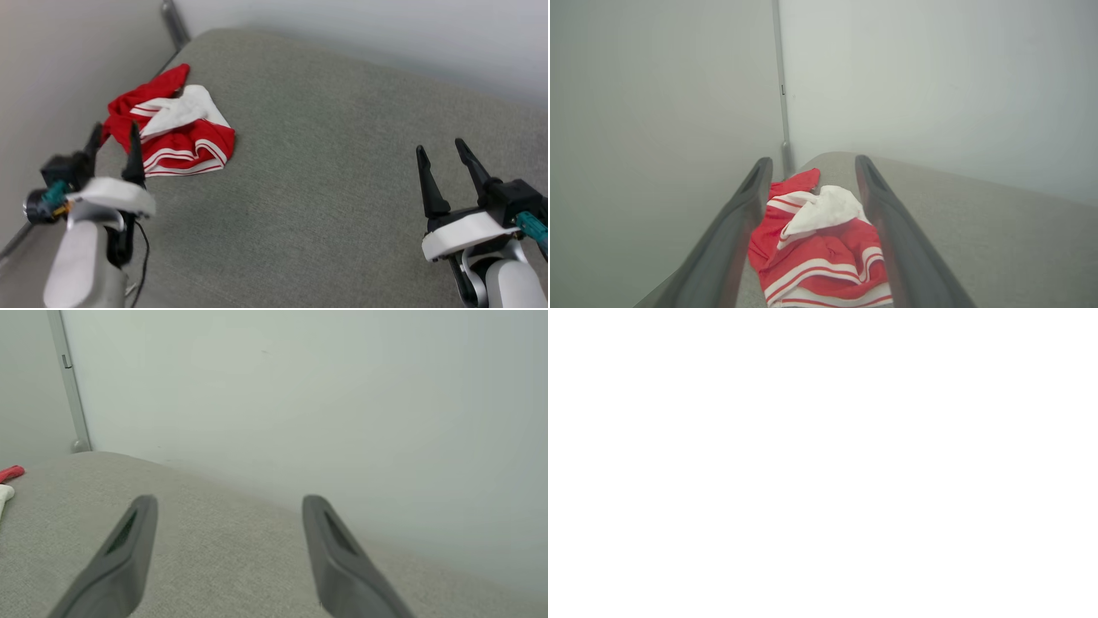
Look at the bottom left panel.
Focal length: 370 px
Give an estimate of the distance between the spot at pixel <95, 310> and the spot at pixel <79, 446>.
[A] 36.1 cm
[B] 54.9 cm
Answer: A
How far into the scene is the spot at pixel <95, 310>, counting from the camera?
[A] 75.7 cm
[B] 148.6 cm
Answer: A
How far do you reckon the spot at pixel <355, 557> is from the spot at pixel <298, 408>?
[A] 51.8 cm
[B] 35.6 cm
[C] 24.4 cm
Answer: A
Please give distance of the spot at pixel <6, 523> from the spot at pixel <297, 362>.
[A] 45.1 cm
[B] 21.4 cm
[C] 10.2 cm
Answer: A
Pick the farther one: the spot at pixel <35, 398> or the spot at pixel <6, 523>.
[A] the spot at pixel <35, 398>
[B] the spot at pixel <6, 523>
Answer: A
I want the one farther from the camera, the spot at pixel <297, 362> or the spot at pixel <355, 557>.
[A] the spot at pixel <355, 557>
[B] the spot at pixel <297, 362>
Answer: B
Is the spot at pixel <79, 446> nearer to the camera than the spot at pixel <298, 408>, or the other way round?
[A] the spot at pixel <79, 446>
[B] the spot at pixel <298, 408>
Answer: B
